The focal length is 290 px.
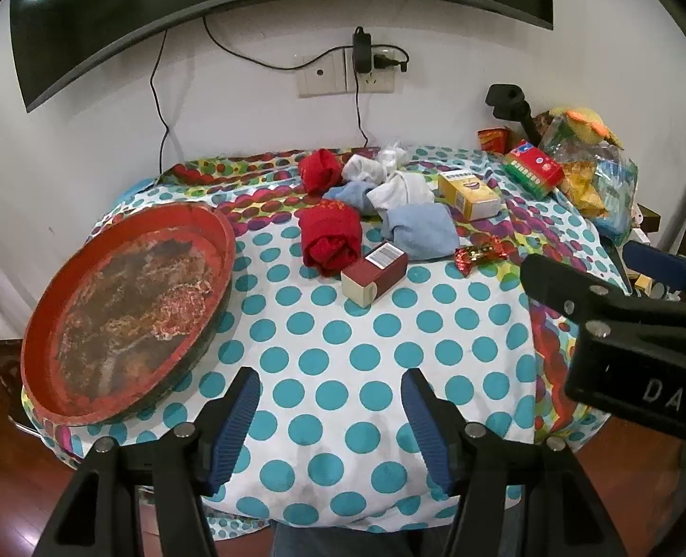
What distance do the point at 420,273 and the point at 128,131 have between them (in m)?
0.585

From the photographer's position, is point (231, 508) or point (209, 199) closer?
point (231, 508)

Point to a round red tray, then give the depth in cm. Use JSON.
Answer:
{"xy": [130, 308], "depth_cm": 27.0}

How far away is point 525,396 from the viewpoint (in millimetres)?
171

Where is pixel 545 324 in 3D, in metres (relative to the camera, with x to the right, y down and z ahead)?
(0.198, 0.041, 0.232)

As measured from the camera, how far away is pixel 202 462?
0.196 feet

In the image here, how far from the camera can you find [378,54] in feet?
1.257

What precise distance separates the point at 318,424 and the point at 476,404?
4.74 inches

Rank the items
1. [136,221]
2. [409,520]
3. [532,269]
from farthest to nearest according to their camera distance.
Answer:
[136,221], [409,520], [532,269]

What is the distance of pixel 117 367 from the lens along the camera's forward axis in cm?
21.7

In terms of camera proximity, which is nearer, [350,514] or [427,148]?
[350,514]

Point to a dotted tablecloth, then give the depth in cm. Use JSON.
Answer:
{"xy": [335, 345], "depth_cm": 23.5}

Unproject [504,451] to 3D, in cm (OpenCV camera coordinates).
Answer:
(4.6, 4.7, 6.1)

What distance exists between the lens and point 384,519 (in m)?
0.147

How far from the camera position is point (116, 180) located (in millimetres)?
468

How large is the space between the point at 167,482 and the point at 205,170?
53.5 cm

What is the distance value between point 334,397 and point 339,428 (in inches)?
0.97

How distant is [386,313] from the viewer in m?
0.256

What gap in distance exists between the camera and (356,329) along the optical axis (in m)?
0.246
